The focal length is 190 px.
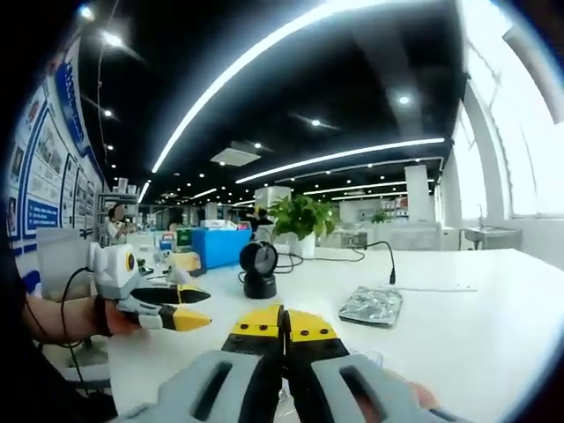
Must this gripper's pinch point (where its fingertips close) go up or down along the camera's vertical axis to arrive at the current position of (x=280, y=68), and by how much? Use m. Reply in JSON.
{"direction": "up", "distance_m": 2.003}

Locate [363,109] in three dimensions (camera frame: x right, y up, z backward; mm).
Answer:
(1189, 1822, -2602)

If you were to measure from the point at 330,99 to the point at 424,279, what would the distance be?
2891mm

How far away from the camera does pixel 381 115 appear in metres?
2.643

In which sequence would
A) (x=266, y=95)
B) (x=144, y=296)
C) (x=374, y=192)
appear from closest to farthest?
(x=144, y=296) < (x=266, y=95) < (x=374, y=192)

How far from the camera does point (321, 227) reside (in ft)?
2.892

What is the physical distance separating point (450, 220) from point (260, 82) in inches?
204.69

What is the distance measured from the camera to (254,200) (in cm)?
556.9

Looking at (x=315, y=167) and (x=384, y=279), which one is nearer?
(x=384, y=279)

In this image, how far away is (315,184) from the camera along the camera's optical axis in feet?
17.634

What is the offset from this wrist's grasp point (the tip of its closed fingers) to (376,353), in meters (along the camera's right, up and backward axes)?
(0.102, -0.128, -0.056)

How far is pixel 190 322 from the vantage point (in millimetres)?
174

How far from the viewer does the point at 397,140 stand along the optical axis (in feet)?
10.775

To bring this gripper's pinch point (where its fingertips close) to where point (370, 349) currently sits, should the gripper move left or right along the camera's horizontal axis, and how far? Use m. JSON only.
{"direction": "right", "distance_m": 0.097}

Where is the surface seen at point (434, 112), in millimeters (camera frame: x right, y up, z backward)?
(2483, 1849, -2155)

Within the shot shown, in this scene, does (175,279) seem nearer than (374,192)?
Yes

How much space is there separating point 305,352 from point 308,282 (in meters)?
0.490

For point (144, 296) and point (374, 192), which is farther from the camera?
point (374, 192)

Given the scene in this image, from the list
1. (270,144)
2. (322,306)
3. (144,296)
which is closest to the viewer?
(144,296)

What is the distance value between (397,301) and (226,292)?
0.409m

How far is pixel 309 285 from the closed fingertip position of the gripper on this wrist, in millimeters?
398

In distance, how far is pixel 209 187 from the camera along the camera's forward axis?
5.429 m

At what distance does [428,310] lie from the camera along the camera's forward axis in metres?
0.260

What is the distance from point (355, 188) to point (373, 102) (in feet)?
9.404

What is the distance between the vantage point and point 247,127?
325.4 centimetres

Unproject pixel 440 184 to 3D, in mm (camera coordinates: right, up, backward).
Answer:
(4710, 1070, -4544)

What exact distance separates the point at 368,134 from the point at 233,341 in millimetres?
4033
